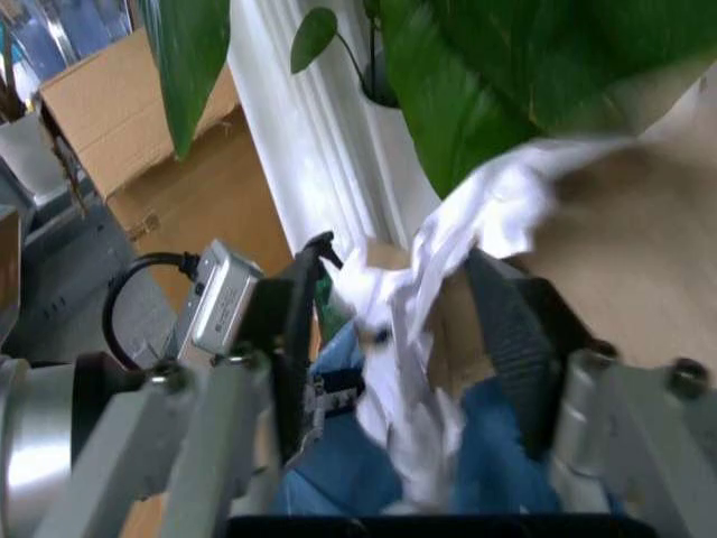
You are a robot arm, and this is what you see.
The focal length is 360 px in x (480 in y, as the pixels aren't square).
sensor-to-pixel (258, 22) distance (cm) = 65.8
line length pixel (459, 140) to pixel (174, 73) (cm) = 19.6
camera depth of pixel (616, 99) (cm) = 18.0
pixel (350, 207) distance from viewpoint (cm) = 77.0
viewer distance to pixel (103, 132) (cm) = 68.5
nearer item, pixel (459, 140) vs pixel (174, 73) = pixel (174, 73)
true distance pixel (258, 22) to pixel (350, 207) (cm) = 31.1
